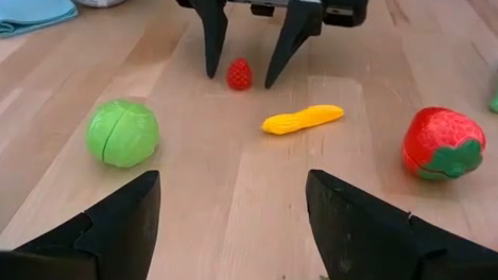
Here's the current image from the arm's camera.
### If a sheet were pulled sideways across the picture so it covered the red strawberry at (440,142) before the green cabbage-like ball, which side would it come from, right or left?
right

### What sign is the green cabbage-like ball's horizontal offset from centre if leftward counts as positive, positive or negative?
positive

### To place a caption next to the red strawberry at (440,142) outside the gap between the red strawberry at (440,142) and the gripper, should it sit to the left or right of the red strawberry at (440,142)?
right

